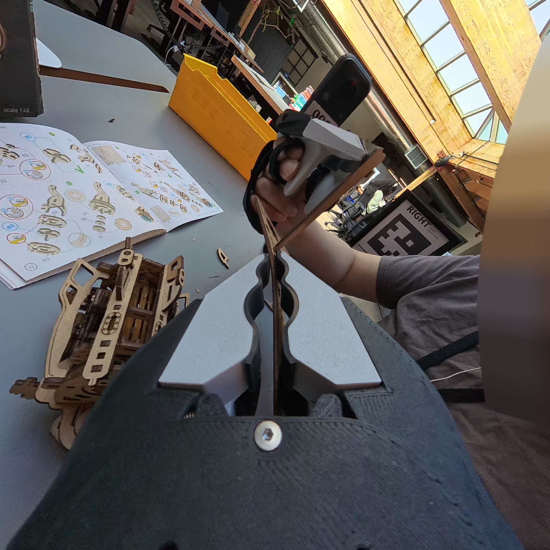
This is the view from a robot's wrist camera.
The Euclidean distance from the open instruction booklet at (x=89, y=190) to the yellow bin at (x=220, y=119) measures 39.2 cm.
For the yellow bin at (x=220, y=119) versus the black box at (x=17, y=59), the deeper object is the yellow bin.
Between the grey table at (x=125, y=107) and the open instruction booklet at (x=89, y=190), the object deeper in the scene is the grey table.
The distance between the lens and the partly built wooden model at (x=113, y=321) is 12.4 cm.
The camera sees point (x=531, y=37) at a depth of 298.2 cm.
Point (x=161, y=169) lies at roughly 35.8 cm from the camera.
distance from the grey table at (x=125, y=107) to the black box at (x=17, y=59) is roughly 21.0 cm
How much farther point (x=359, y=240) is than point (x=210, y=473) from the camera: 86.8 cm.
